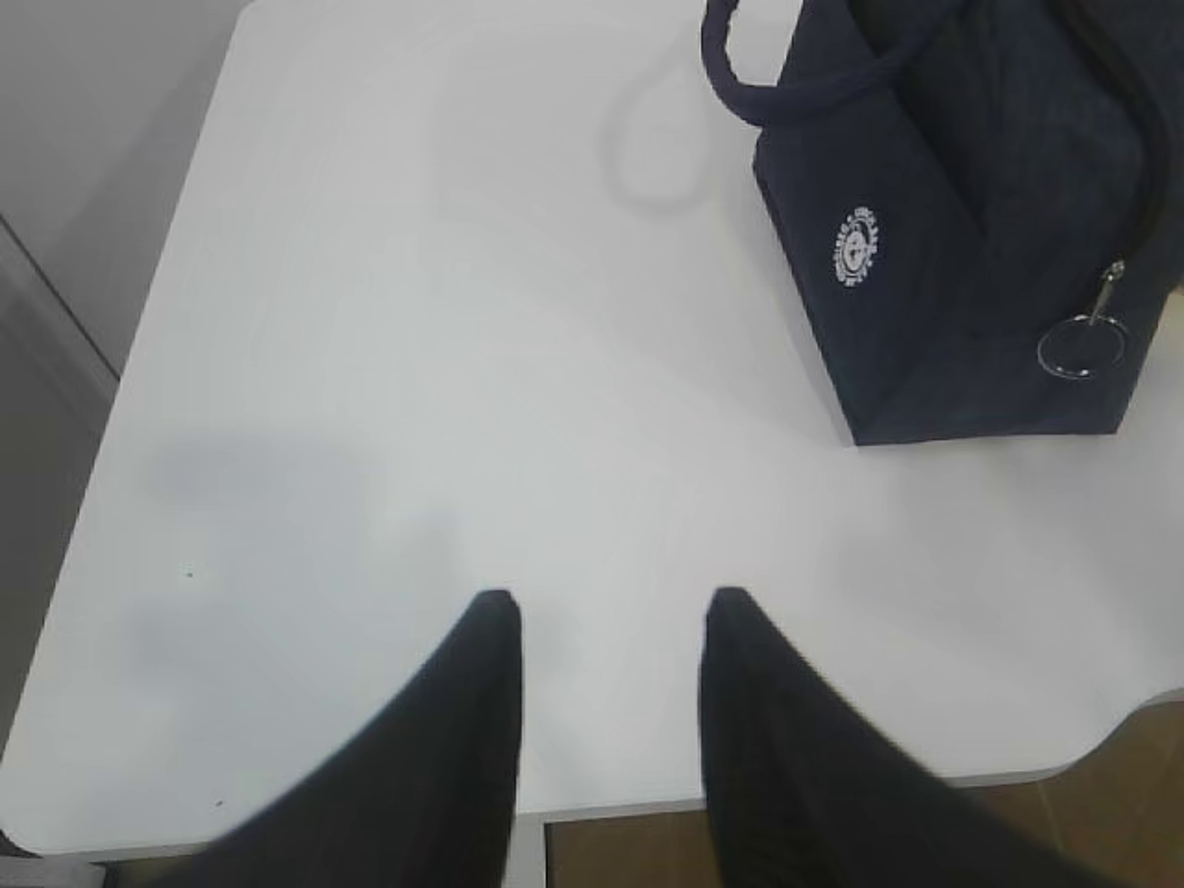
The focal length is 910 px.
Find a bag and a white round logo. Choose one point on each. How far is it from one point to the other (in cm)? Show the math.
Bag: pixel (968, 161), depth: about 31.9 cm
White round logo: pixel (857, 241), depth: about 39.4 cm
Difference in the image plane: about 2.1 cm
Depth difference = 39.4 - 31.9 = 7.5 cm
Total distance = sqrt(difference in the image plane^2 + depth difference^2) = sqrt(2.1^2 + 7.5^2) = 7.8 cm
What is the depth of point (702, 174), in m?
0.540
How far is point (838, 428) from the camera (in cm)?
42.3
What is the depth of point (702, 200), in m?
0.525
